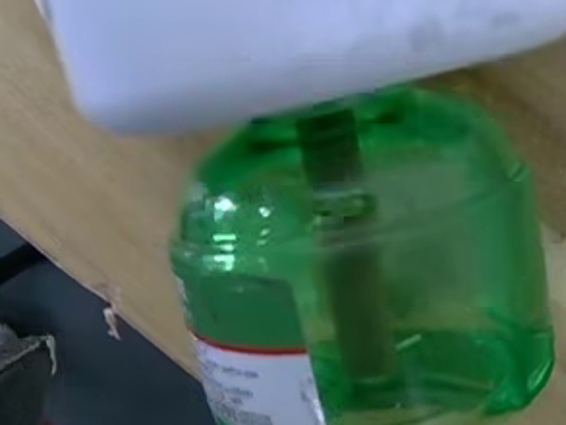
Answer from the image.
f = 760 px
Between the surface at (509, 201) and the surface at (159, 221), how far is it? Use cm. Somewhere around 6.8 centimeters.
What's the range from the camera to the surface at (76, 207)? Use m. Maybe 0.146 meters.
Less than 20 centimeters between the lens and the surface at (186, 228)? Yes
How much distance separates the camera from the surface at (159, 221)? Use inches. Depth: 5.6 inches.
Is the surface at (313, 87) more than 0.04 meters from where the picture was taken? Yes
